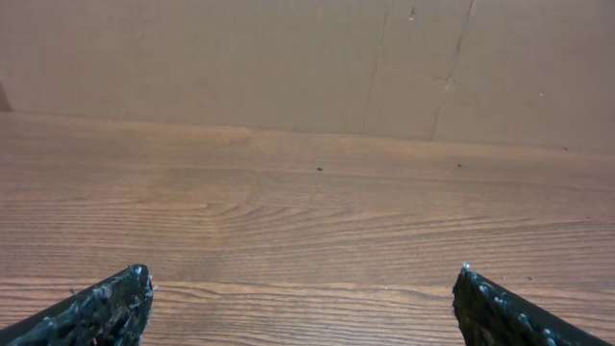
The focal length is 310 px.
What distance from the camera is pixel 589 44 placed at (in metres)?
0.570

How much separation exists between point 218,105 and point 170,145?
0.414ft

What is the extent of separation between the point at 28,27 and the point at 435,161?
73.6 cm

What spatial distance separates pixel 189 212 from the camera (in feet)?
1.241

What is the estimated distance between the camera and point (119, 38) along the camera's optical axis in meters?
0.536

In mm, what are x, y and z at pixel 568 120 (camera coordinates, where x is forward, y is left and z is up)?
(642, -539, 110)

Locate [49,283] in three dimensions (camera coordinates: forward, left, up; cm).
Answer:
(27.7, 23.2, -9.8)

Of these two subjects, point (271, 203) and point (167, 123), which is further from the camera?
point (167, 123)

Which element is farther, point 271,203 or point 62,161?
point 62,161

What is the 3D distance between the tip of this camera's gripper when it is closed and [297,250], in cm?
25.1

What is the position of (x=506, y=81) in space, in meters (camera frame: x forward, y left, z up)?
(0.597, -0.382, 0.178)

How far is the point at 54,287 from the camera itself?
0.899ft

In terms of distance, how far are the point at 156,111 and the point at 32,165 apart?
0.218m

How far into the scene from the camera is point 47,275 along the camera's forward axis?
0.284 metres

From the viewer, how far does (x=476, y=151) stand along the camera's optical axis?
0.614 metres

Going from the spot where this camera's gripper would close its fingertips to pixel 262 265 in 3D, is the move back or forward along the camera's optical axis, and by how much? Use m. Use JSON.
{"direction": "forward", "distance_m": 0.222}

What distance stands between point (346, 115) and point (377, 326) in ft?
1.401

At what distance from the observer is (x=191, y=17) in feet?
1.721

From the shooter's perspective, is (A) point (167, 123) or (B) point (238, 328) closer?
(B) point (238, 328)

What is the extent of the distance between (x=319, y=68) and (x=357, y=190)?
25.3 centimetres

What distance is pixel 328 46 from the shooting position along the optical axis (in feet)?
1.824

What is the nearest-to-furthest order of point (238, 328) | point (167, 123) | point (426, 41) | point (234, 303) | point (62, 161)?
1. point (238, 328)
2. point (234, 303)
3. point (62, 161)
4. point (426, 41)
5. point (167, 123)

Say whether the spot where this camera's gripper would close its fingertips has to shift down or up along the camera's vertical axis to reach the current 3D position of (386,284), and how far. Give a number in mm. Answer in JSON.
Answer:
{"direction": "down", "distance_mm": 77}

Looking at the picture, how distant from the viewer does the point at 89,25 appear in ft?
1.718

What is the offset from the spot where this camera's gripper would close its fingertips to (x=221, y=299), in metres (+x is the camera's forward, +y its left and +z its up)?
(0.184, 0.077, -0.079)

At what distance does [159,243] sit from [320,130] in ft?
1.268

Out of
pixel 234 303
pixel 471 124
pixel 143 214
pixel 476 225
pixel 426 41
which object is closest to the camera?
pixel 234 303
